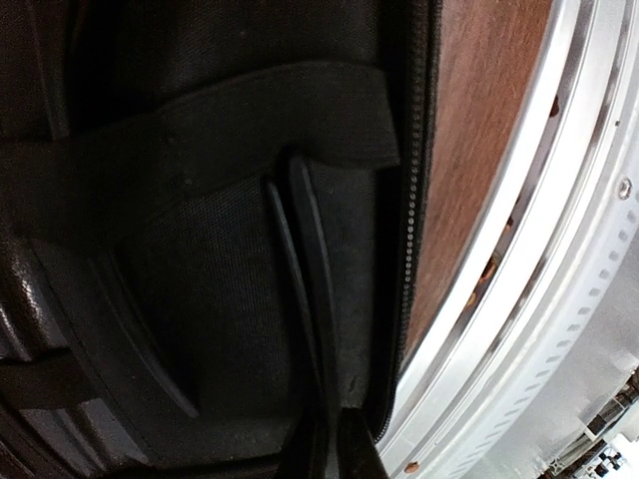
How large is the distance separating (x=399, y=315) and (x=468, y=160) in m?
0.04

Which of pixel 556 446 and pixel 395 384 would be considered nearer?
pixel 395 384

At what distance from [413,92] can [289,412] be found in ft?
0.30

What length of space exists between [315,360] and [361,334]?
1.4cm

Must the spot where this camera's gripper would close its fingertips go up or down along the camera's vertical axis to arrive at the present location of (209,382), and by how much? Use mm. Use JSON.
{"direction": "up", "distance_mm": 18}

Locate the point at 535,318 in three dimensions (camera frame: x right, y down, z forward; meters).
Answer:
(0.094, 0.031, 0.130)

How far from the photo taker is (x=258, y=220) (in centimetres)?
6.4

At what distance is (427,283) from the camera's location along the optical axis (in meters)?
0.10

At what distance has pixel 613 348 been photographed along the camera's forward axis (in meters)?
0.22

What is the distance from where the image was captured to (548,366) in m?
0.16

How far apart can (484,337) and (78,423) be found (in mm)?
148

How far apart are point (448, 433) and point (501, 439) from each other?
0.08m

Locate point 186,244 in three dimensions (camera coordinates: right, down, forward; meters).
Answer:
(-0.027, -0.001, 0.061)

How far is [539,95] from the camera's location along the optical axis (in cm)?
7.9

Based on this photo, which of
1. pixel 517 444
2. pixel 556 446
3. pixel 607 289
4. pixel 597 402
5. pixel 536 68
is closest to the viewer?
pixel 536 68

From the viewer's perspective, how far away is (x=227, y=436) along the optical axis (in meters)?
0.09

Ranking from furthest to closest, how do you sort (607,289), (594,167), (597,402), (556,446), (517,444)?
(556,446)
(597,402)
(517,444)
(607,289)
(594,167)

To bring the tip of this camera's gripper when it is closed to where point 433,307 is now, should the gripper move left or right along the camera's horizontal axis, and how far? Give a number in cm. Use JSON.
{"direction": "right", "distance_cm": 3.4}

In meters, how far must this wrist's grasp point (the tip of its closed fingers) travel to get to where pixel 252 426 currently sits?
0.03

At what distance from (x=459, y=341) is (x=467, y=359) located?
0.02 meters

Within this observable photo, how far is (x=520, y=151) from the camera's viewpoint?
86 millimetres

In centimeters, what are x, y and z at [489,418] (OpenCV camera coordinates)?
(9.4, 9.9, 16.4)

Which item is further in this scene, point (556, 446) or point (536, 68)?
point (556, 446)

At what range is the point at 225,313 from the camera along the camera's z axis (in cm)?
7.2

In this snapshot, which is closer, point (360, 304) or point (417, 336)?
point (360, 304)

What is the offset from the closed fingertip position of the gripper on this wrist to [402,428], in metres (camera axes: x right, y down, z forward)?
(0.034, 0.030, 0.045)

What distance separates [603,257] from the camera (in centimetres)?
12.8
